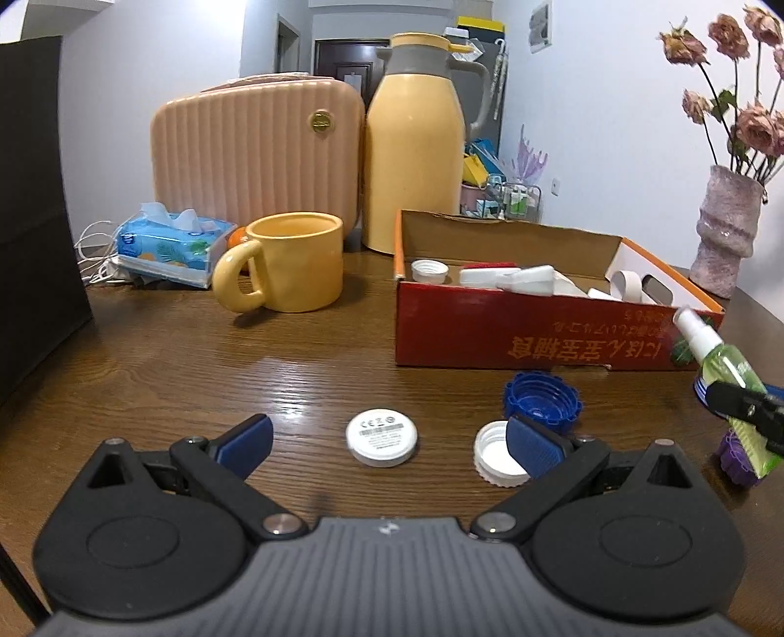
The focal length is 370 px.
Is the horizontal gap from the blue toothed cap at (540, 397) to the right edge bigger than half the image width? No.
Which side edge of the image is the white bottle cap at (379, 436) not nearer to than the blue toothed cap at (540, 397), left or right? Right.
